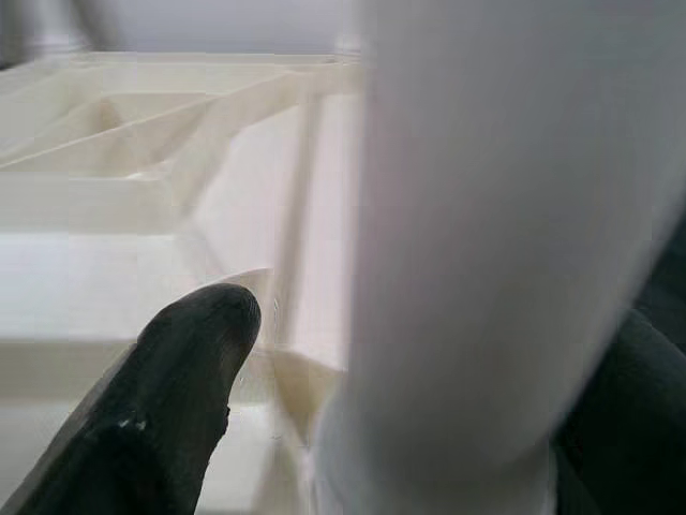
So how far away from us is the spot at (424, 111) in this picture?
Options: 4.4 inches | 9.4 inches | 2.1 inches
2.1 inches
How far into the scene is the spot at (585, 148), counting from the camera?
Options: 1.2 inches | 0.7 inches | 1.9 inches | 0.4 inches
1.9 inches
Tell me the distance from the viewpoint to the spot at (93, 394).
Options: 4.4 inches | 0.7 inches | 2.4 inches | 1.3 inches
2.4 inches
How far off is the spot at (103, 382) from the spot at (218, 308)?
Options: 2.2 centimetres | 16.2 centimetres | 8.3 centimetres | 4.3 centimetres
2.2 centimetres
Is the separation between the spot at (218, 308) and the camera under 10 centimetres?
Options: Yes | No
Yes
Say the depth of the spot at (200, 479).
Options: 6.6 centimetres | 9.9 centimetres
6.6 centimetres
